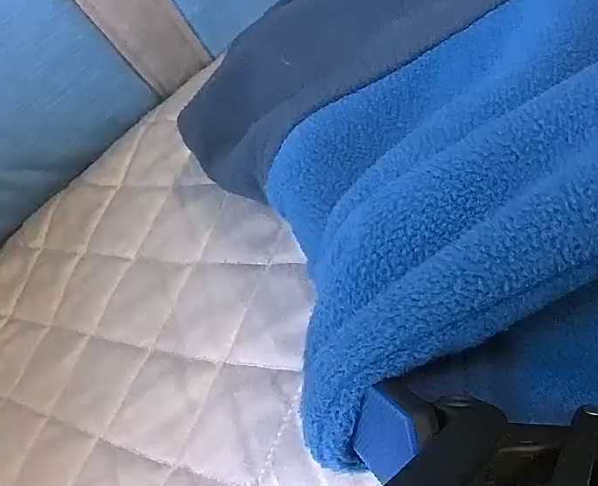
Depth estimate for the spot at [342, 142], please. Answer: ~0.171 m
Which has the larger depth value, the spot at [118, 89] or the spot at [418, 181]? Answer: The spot at [118, 89]
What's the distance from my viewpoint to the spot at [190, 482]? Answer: ~0.204 m
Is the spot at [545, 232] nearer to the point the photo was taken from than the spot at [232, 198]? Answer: Yes
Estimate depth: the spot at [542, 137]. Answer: ~0.116 m
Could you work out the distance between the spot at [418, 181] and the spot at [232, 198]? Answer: ~0.160 m
